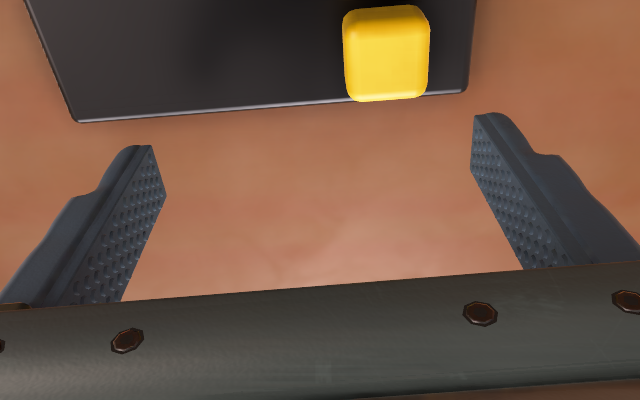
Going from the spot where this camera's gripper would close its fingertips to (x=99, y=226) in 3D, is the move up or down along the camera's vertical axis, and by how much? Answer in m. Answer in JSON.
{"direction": "down", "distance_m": 0.020}

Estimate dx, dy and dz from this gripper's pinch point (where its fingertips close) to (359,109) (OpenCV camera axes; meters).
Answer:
(0.019, -0.026, 0.057)

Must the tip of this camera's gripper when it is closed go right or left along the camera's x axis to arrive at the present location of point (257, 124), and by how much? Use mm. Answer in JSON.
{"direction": "left", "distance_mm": 26}

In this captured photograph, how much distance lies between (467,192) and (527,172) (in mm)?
124

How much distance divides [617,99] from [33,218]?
281 millimetres

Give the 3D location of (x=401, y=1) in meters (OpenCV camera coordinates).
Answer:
(0.029, -0.069, 0.176)

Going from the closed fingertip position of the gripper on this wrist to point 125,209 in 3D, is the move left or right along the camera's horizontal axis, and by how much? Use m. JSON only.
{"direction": "left", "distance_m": 0.051}

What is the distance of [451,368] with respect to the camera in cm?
6.3

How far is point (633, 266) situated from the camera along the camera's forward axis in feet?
0.248

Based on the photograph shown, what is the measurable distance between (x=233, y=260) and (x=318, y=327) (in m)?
0.206

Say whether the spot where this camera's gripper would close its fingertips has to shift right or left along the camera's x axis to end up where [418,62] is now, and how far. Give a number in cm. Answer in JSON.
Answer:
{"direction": "right", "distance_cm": 3.4}

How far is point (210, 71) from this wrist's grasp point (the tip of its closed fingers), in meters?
0.059

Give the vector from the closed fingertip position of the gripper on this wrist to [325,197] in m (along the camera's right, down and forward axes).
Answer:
(0.005, 0.013, 0.085)

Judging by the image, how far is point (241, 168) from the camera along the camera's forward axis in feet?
0.778

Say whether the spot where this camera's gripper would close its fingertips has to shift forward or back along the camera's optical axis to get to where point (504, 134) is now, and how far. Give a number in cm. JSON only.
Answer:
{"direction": "back", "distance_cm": 2.2}

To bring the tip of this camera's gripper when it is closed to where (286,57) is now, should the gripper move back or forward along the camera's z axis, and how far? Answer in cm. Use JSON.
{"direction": "forward", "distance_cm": 2.4}

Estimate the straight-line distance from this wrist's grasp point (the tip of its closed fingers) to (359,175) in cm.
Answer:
8.0

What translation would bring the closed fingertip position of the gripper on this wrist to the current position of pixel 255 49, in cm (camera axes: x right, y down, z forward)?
(-2.2, -4.1, 2.2)

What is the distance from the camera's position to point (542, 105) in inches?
8.67

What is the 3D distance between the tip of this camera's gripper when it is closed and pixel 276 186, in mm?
83
